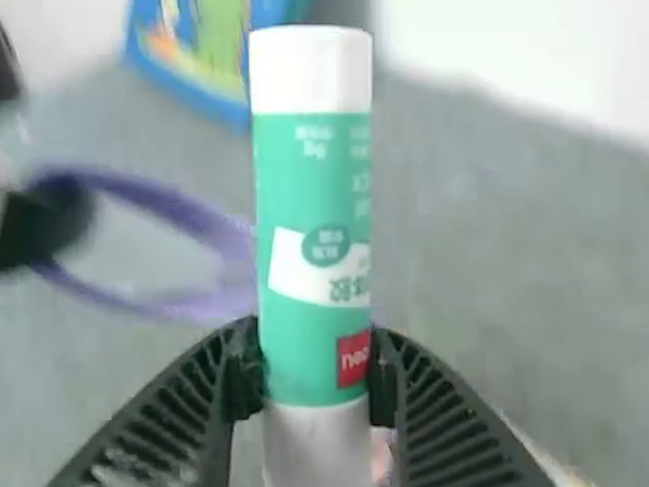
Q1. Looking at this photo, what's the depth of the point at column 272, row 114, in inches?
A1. ~4.3 inches

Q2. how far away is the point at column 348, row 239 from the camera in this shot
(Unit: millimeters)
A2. ~114 millimeters

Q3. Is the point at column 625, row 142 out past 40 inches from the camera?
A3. No

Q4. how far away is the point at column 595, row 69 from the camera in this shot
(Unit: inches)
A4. ~18.6 inches

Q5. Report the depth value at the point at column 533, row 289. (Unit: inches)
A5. ~16.5 inches

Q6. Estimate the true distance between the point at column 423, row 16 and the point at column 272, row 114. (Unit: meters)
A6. ~0.479 meters

